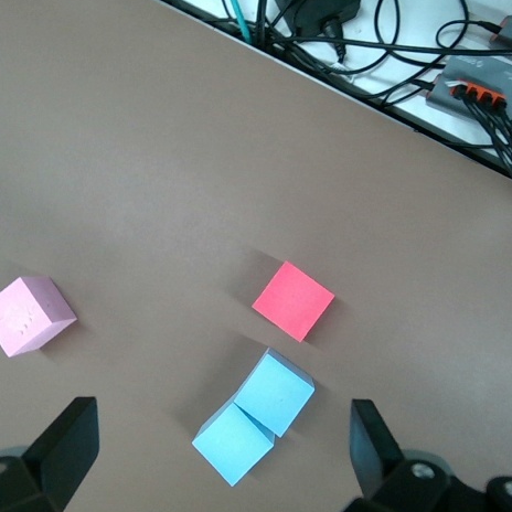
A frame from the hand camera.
the light blue block at (275, 392) camera depth (millimeters):
431
distance, fingertips to the pink block at (30, 311) (millimeters):
364
L/R offset to the light blue block at (275, 392) (millimeters):
right: 35
